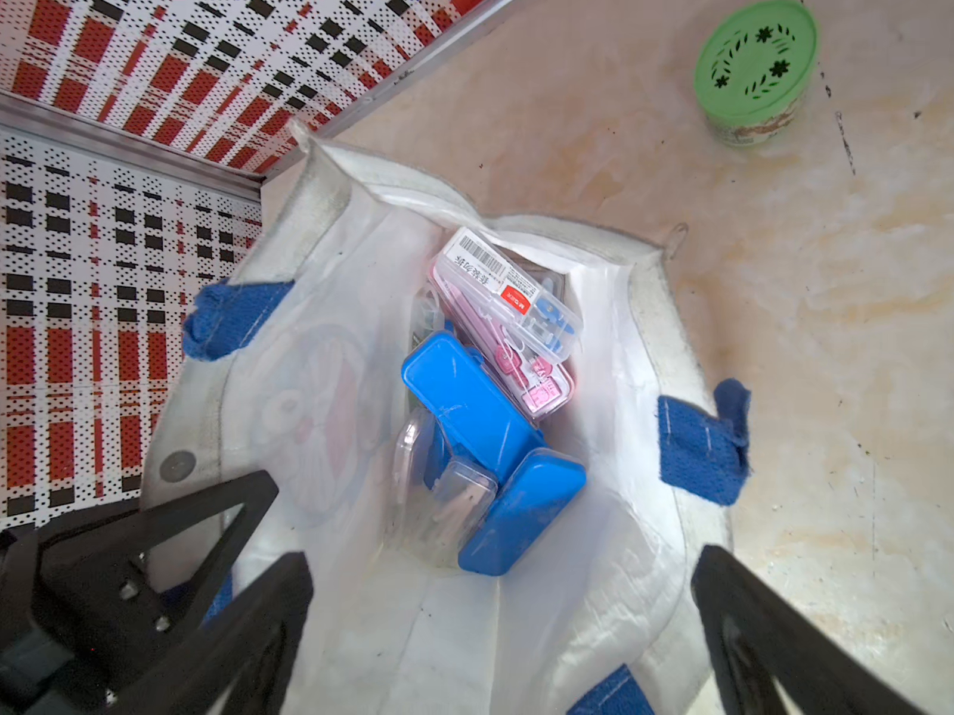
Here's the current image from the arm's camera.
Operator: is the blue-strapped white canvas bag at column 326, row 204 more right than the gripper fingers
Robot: no
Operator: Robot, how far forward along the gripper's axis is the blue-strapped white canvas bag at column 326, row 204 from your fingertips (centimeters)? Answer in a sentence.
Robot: The gripper's remaining advance to be level with the blue-strapped white canvas bag at column 326, row 204 is 14.1 cm.
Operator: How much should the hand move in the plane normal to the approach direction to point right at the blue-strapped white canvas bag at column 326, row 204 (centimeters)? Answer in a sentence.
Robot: The alignment correction needed for the blue-strapped white canvas bag at column 326, row 204 in the gripper's frame is 8.2 cm left and 6.1 cm up.
